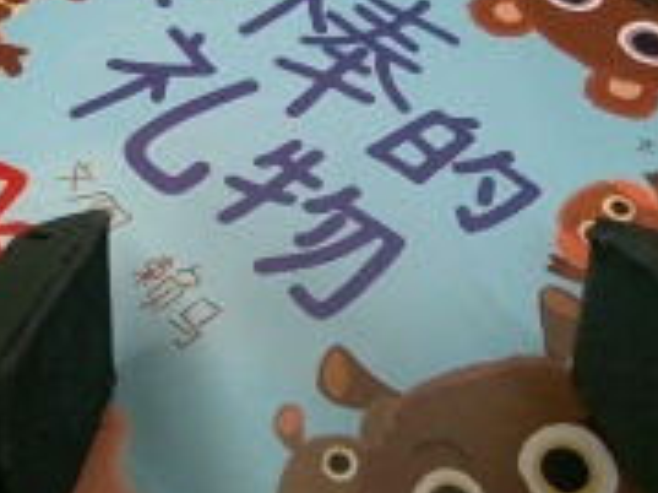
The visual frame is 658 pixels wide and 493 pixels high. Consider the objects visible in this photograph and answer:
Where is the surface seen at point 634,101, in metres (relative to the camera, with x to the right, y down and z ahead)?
(0.051, -0.025, 0.138)

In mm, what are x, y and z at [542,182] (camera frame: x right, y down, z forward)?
(33, -10, 127)

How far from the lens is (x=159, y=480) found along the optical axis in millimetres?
98

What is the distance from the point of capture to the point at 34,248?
0.257 ft

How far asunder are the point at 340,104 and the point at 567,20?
4.8 centimetres

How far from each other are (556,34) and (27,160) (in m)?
0.095

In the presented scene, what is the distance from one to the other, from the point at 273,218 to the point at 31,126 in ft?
0.142

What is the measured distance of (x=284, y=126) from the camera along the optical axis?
13.0 centimetres

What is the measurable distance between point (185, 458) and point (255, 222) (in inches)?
1.44

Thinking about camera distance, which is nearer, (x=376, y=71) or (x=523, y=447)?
(x=523, y=447)

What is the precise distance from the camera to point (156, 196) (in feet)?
0.396

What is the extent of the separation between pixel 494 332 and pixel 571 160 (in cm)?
3.5

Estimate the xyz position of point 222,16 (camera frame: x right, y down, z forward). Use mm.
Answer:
(-20, -42, 143)

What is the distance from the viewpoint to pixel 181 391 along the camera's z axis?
104 mm

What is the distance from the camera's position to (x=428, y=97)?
5.34 inches

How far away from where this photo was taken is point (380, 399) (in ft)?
0.348

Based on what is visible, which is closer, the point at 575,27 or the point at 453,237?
the point at 453,237

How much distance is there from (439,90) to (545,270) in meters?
0.037

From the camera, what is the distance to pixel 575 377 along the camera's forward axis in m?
0.109

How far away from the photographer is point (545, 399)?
10.8 centimetres

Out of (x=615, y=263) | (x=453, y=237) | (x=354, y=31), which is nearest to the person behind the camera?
(x=615, y=263)

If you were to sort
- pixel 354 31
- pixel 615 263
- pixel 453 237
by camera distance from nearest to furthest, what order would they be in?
pixel 615 263 → pixel 453 237 → pixel 354 31

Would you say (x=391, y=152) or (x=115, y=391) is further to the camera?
(x=391, y=152)
